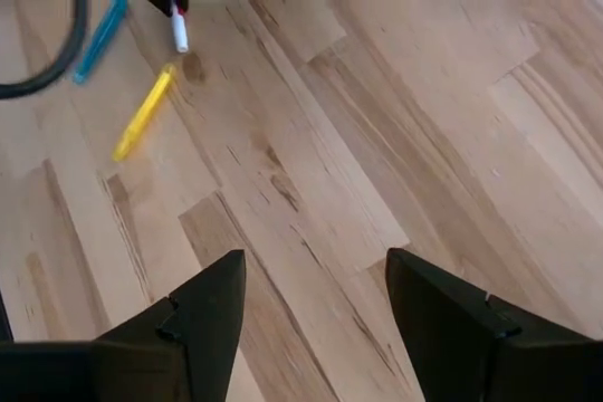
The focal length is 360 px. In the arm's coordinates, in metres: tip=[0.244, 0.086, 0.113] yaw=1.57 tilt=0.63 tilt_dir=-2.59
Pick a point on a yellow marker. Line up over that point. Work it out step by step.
Yellow marker: at (143, 115)
Where the gripper would land: (375, 262)
Offset right in the picture ≈ -0.174 m
Offset up in the picture ≈ 0.115 m
Picture right, in the arm's axes = (cos(yaw), sin(yaw)) = (cos(1.57), sin(1.57)) = (0.001, 1.000)
Picture up, in the arm's axes = (-sin(yaw), cos(yaw)) = (-1.000, 0.001)
Move = offset right × picture right + offset up × picture up = -0.174 × (0.001, 1.000) + 0.115 × (-1.000, 0.001) = (-0.115, -0.174) m
New position = tip + move = (0.244, 0.086) + (-0.115, -0.174) = (0.129, -0.088) m
Distance to move = √((-0.115)² + (-0.174)²) = 0.209 m
Lined up before moving (within 0.02 m)? 0.209 ≥ 0.02, so no
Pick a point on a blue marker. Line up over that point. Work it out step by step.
Blue marker: at (106, 29)
Where the gripper would land: (375, 262)
Offset right in the picture ≈ -0.220 m
Offset up in the picture ≈ 0.202 m
Picture right, in the arm's axes = (cos(yaw), sin(yaw)) = (cos(1.57), sin(1.57)) = (0.001, 1.000)
Picture up, in the arm's axes = (-sin(yaw), cos(yaw)) = (-1.000, 0.001)
Move = offset right × picture right + offset up × picture up = -0.220 × (0.001, 1.000) + 0.202 × (-1.000, 0.001) = (-0.202, -0.220) m
New position = tip + move = (0.244, 0.086) + (-0.202, -0.220) = (0.042, -0.134) m
Distance to move = √((-0.202)² + (-0.220)²) = 0.299 m
Lined up before moving (within 0.02 m)? 0.299 ≥ 0.02, so no
